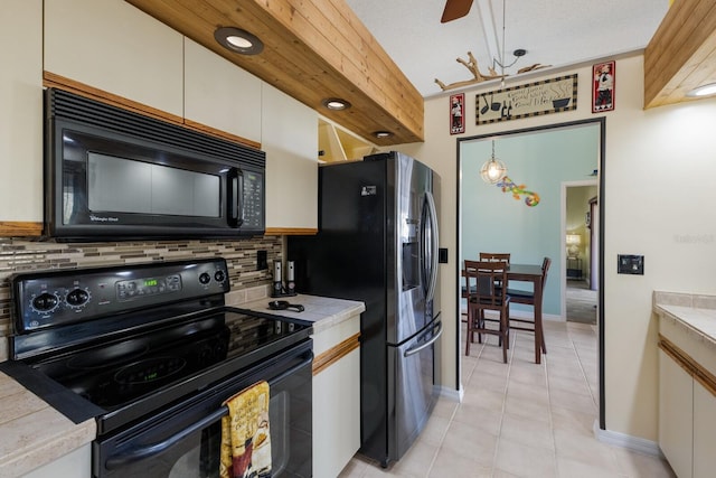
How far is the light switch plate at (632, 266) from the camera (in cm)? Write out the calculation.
Edges: (617, 264), (644, 264)
Physical span ~ 16.5 cm
Span in the image = 644 - 617 = 27 px
Focal length ~ 330 px
Distance from the camera = focal length * physical span / span in the image = 330 * 16.5 / 27 = 201.7 cm
